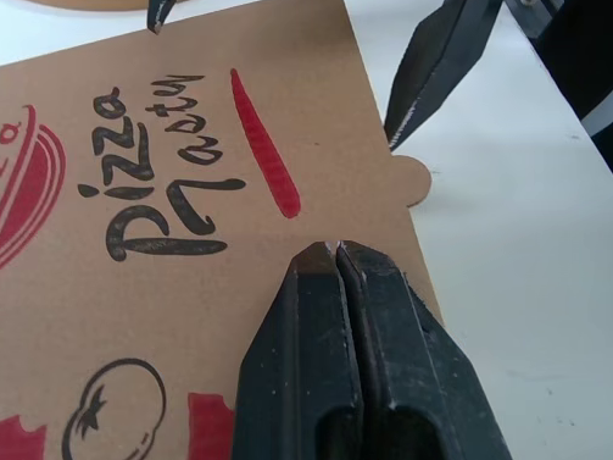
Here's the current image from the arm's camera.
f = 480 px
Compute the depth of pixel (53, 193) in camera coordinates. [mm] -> 132 millimetres
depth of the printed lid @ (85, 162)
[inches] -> 5.4 inches
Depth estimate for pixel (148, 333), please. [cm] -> 10.2 centimetres
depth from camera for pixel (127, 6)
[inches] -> 11.8 inches
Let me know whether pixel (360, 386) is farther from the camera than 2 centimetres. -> yes
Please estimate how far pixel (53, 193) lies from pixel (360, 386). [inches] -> 4.3 inches
